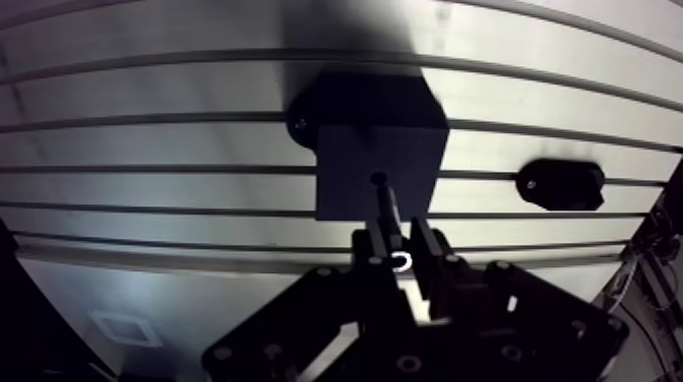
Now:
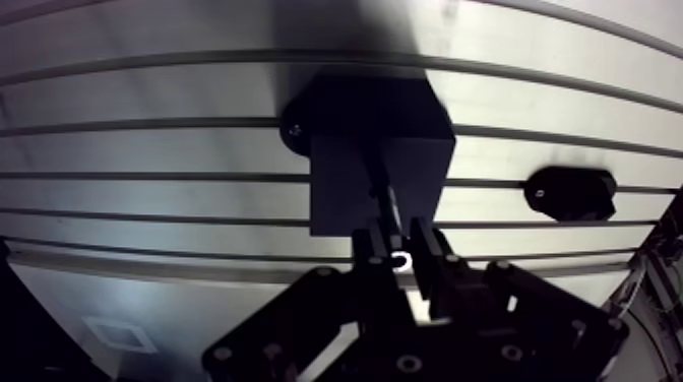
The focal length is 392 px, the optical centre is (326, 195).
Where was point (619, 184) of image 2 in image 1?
[607, 176]
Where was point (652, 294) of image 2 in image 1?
[648, 293]
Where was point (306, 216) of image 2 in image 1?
[312, 207]
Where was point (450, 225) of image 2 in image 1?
[444, 216]
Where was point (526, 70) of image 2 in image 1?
[515, 68]
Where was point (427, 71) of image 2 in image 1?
[423, 69]
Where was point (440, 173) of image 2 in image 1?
[434, 165]
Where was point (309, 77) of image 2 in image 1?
[314, 75]
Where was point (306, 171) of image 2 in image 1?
[312, 163]
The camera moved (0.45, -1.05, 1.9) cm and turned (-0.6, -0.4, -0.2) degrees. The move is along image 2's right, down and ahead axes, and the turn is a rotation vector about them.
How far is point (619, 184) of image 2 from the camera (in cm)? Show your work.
Match in image 1: (607, 176)
Lens distortion: too large to triangulate
Depth by eye ~ 30.2 cm
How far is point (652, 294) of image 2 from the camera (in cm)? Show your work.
Match in image 1: (648, 293)
Lens distortion: too large to triangulate
Depth by eye ~ 142.1 cm
